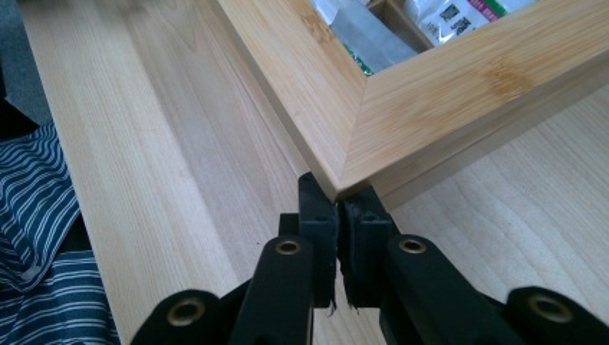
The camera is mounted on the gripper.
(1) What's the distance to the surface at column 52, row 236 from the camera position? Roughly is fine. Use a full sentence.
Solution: Along the camera's viewing axis, the surface at column 52, row 236 is 26 cm out.
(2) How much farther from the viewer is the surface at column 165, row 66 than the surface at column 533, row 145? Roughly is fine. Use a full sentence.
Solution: The extra depth of the surface at column 165, row 66 over the surface at column 533, row 145 is 5 cm.
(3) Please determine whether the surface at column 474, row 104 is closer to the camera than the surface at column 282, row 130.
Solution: Yes
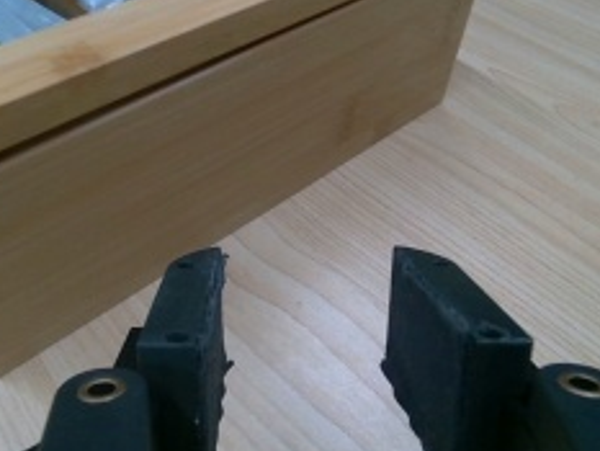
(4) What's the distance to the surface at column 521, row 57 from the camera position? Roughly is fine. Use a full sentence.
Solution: Along the camera's viewing axis, the surface at column 521, row 57 is 31 cm out.
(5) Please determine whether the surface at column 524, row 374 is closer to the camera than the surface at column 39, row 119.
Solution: Yes
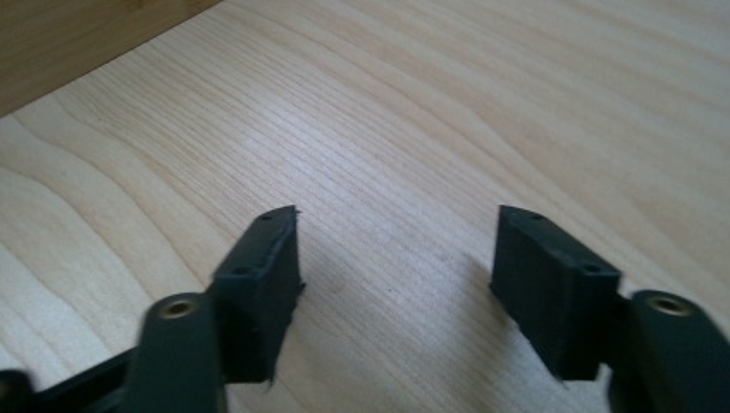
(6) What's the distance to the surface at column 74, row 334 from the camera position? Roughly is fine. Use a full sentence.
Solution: Along the camera's viewing axis, the surface at column 74, row 334 is 10 cm out.
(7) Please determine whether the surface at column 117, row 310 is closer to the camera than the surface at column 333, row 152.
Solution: Yes
